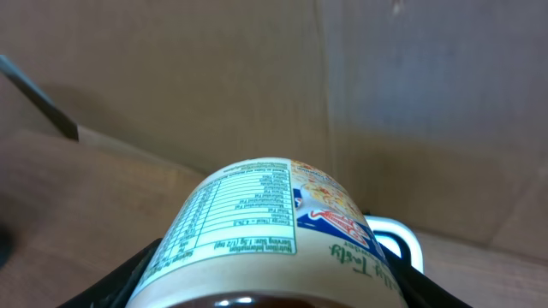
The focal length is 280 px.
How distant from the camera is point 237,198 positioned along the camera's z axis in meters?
0.077

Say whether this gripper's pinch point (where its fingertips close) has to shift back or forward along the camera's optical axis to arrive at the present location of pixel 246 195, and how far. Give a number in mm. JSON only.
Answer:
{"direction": "back", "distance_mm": 17}

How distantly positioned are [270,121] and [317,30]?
0.104 metres

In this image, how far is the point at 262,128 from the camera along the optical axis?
0.274 metres

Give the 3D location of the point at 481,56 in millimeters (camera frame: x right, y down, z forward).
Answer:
(112, -52, 147)

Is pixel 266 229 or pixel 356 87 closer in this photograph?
pixel 266 229

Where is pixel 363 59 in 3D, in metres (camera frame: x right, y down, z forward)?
(0.059, -0.060, 0.177)

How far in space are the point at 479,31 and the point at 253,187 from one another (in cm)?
14.4

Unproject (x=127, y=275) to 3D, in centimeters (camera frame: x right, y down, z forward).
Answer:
(-3.5, 3.0, 6.7)

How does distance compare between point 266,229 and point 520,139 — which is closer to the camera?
point 266,229

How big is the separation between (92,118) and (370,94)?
0.439 m

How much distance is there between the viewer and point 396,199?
26.4 cm

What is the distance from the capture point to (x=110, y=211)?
1.286 feet

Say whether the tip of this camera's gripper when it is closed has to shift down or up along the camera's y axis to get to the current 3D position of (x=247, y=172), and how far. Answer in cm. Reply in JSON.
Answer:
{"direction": "up", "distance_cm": 2.9}

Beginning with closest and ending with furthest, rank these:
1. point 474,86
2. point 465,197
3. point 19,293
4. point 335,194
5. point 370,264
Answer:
point 370,264 → point 335,194 → point 474,86 → point 465,197 → point 19,293

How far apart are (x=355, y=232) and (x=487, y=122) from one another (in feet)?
0.510

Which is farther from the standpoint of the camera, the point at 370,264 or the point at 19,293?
the point at 19,293

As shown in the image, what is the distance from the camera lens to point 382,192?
26.6 cm

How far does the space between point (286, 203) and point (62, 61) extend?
406 millimetres

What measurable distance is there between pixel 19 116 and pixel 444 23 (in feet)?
2.864

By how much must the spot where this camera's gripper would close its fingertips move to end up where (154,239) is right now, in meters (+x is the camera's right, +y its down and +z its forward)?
(-0.145, 0.073, 0.249)

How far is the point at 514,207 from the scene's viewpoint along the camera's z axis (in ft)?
0.691

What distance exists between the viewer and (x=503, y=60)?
0.473 feet

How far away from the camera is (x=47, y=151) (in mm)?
537

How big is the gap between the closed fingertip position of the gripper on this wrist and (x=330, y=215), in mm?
31

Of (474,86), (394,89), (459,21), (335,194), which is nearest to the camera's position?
(335,194)

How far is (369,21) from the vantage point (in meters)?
0.158
